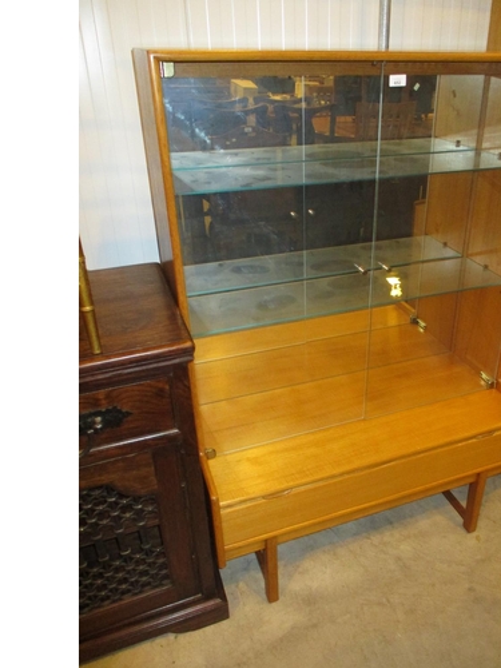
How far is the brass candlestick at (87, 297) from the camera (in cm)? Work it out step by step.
Opposite edges: (78, 241), (98, 354)
Real size ≈ 22.6 cm
Apparent size = √((98 − 78)² + (354 − 241)²) = 115 px
Focal length ≈ 530 px
Distance = focal length × real size ÷ apparent size = 530 × 22.6 ÷ 115 = 104.2 cm
